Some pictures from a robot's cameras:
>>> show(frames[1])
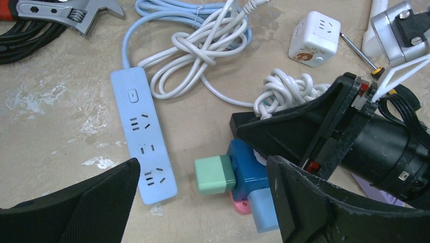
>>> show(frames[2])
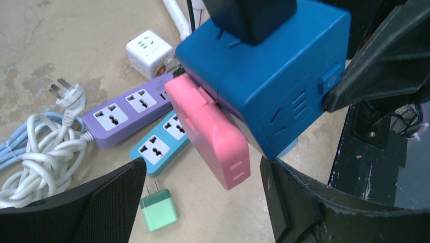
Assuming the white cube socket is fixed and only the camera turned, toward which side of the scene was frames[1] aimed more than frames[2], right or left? left
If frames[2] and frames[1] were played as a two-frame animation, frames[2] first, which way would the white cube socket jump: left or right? right
